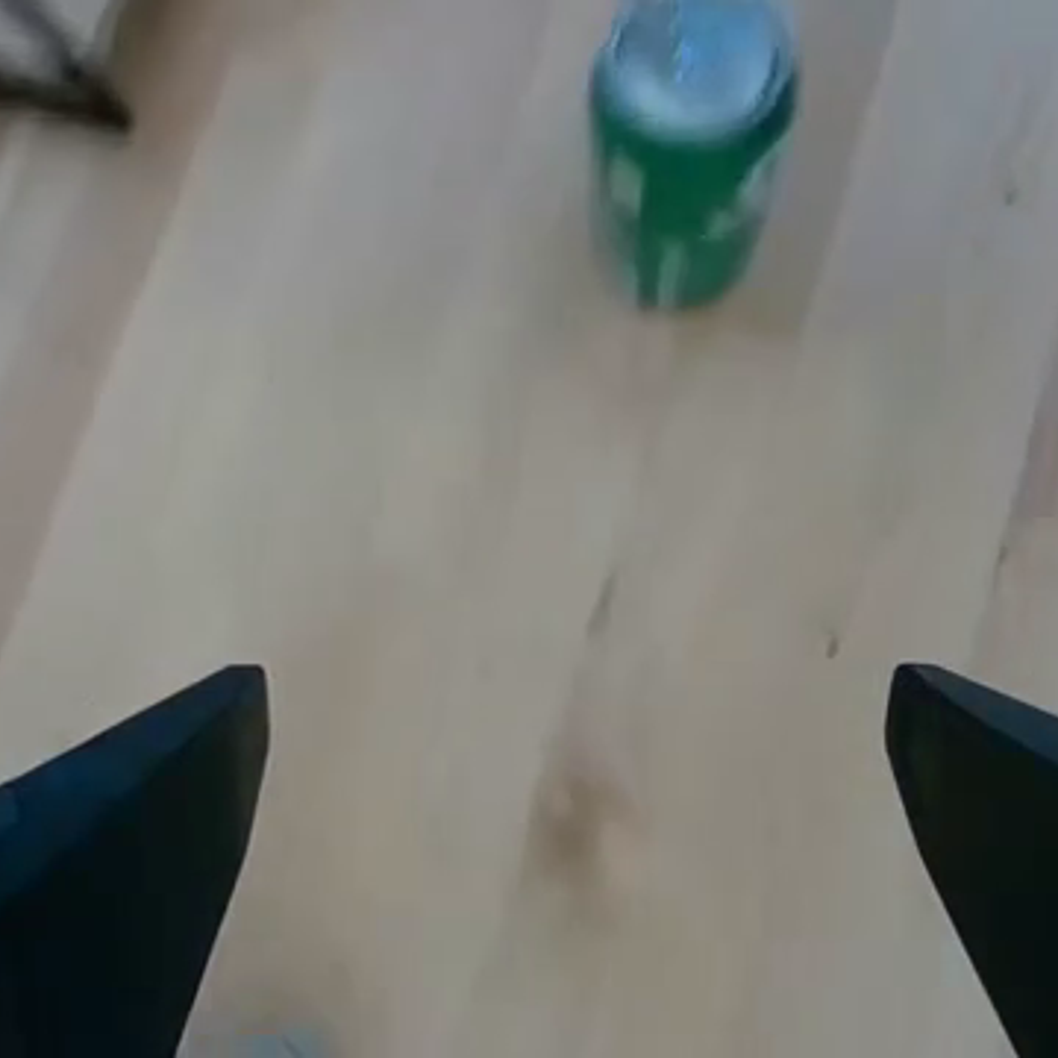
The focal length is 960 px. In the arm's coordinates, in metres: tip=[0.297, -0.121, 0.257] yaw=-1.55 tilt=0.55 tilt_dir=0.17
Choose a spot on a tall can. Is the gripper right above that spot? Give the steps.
Tall can: at (695, 63)
Where the gripper would land: (569, 720)
Offset right in the image: about 0.041 m
Offset up in the image: about 0.189 m
Image right, in the arm's axes = (cos(yaw), sin(yaw)) = (cos(-1.55), sin(-1.55)) = (0.021, -1.000)
Image up, in the arm's axes = (-sin(yaw), cos(yaw)) = (1.000, 0.021)
Move = offset right * image right + offset up * image up = 0.041 * (0.021, -1.000) + 0.189 * (1.000, 0.021) = (0.190, -0.037) m
New position = tip + move = (0.297, -0.121) + (0.190, -0.037) = (0.487, -0.158) m
Length of the move = sqrt(0.190^2 + (-0.037)^2) = 0.194 m
Lined up (within 0.02 m)? 0.194 >= 0.02, so no
